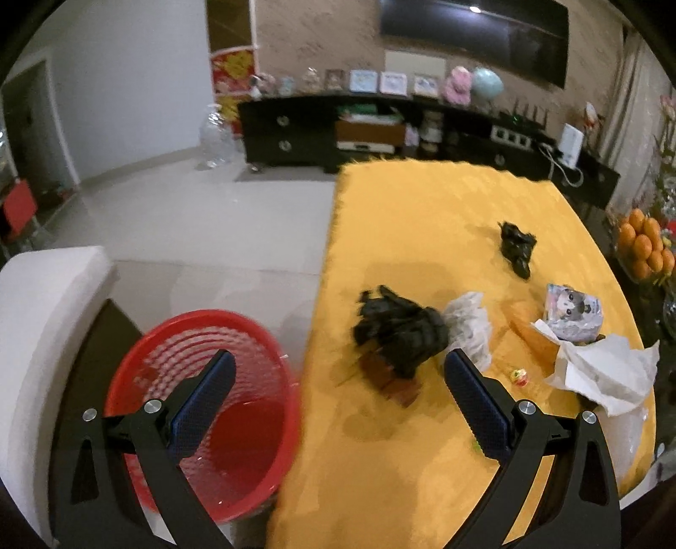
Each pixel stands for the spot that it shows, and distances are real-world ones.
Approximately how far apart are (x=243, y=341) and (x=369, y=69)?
1.645 m

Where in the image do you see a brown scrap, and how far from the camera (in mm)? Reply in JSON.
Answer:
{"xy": [395, 382], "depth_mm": 165}

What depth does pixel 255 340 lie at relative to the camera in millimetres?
225

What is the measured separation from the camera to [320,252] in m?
0.899

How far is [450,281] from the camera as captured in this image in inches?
11.04

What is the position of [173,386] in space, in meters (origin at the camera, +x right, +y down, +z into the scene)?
(-0.201, 0.127, 0.251)

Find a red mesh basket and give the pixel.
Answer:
[246, 436]

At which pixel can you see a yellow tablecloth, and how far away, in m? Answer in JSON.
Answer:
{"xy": [423, 211], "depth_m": 0.374}

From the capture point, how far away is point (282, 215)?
1057 millimetres

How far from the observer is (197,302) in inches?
29.74

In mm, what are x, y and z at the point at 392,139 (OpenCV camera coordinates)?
(272, -721, 1178)

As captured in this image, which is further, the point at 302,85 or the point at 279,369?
the point at 302,85

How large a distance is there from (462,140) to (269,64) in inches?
48.95

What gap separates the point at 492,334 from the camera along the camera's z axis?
0.230 meters

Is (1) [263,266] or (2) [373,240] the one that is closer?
(2) [373,240]

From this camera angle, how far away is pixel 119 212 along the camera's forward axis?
4.057ft

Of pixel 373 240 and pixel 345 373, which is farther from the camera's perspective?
pixel 373 240

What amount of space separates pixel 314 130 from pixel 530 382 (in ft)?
4.313

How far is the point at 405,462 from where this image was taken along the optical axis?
15.7cm

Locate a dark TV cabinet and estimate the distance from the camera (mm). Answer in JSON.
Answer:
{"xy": [305, 131], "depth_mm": 1146}

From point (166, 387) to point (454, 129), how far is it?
1431 millimetres

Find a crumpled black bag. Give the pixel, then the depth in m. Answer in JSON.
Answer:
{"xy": [402, 334], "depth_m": 0.177}

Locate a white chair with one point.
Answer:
(42, 317)
